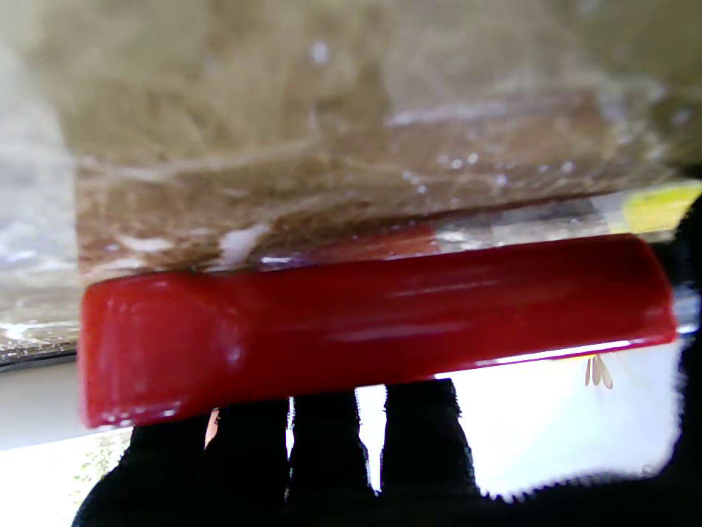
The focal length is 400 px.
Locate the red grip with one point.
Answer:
(372,321)

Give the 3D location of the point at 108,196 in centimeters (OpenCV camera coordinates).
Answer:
(-2.6, -0.7, 4.2)

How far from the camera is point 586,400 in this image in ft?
2.614

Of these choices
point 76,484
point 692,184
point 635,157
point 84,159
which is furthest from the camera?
point 76,484

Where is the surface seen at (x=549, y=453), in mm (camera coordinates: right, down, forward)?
(360, 345, 744)

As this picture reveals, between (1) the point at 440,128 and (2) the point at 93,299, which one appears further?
(2) the point at 93,299

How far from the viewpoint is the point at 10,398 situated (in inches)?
6.29

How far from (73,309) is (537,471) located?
831 millimetres

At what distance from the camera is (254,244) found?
0.214ft

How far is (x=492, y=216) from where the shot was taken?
7.4 centimetres

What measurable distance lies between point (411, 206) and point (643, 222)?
8.9 centimetres

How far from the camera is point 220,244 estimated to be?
0.065m

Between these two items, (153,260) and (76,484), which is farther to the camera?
(76,484)

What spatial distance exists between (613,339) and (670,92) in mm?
54

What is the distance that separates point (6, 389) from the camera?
6.43 inches

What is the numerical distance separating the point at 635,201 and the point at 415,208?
0.176ft

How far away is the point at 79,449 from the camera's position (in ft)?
1.709

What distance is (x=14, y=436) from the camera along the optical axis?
0.149 m
